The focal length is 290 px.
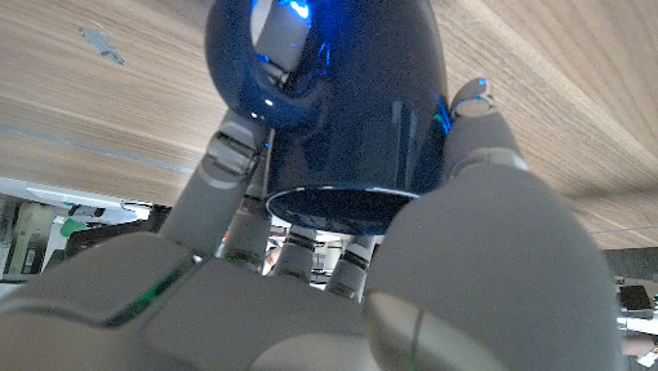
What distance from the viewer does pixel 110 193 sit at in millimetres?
439

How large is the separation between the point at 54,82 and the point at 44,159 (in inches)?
7.46

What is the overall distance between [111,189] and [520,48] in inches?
19.47

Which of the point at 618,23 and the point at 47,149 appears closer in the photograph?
the point at 618,23

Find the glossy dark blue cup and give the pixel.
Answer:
[329, 87]

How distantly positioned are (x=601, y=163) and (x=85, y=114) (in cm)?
43.2

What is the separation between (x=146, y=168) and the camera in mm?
338

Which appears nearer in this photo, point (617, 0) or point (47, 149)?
point (617, 0)

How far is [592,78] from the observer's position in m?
0.157

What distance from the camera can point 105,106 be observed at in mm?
234

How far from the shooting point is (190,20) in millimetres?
156

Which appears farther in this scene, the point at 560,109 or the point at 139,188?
the point at 139,188

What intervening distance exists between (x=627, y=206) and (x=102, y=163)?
590mm

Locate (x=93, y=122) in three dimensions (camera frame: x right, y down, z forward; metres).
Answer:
(-0.199, -0.048, 0.257)

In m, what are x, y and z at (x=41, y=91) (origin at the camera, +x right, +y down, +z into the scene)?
(-0.208, -0.062, 0.225)

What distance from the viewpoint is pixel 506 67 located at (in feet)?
0.521

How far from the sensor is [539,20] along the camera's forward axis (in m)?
0.133

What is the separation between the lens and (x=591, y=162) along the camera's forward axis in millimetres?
233
